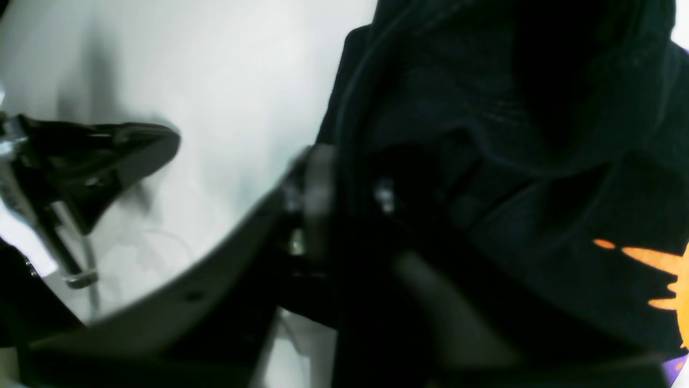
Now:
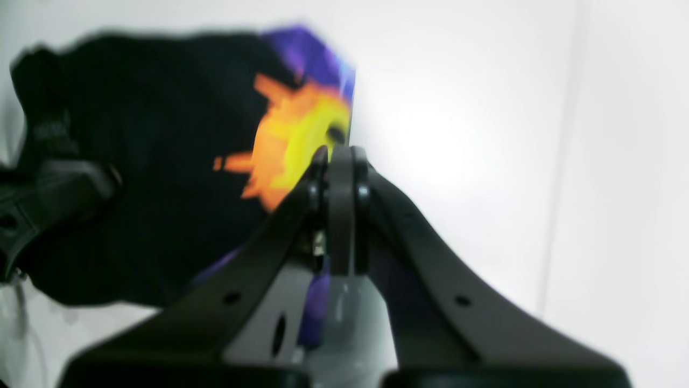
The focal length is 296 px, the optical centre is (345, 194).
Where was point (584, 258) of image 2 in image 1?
out of view
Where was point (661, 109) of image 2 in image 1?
out of view
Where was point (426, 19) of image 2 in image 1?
out of view
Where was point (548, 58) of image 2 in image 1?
out of view
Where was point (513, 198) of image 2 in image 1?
out of view
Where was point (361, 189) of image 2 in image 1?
moved
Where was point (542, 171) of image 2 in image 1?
out of view
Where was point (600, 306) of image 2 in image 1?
out of view
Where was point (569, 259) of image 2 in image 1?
out of view
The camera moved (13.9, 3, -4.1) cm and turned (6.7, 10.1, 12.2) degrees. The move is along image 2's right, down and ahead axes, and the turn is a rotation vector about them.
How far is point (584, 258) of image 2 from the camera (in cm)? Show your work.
Match in image 1: out of view, so can't triangulate
Depth by eye ≈ 16.6 cm
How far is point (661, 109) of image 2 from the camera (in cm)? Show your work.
Match in image 1: out of view, so can't triangulate
Depth by eye ≈ 17.1 cm
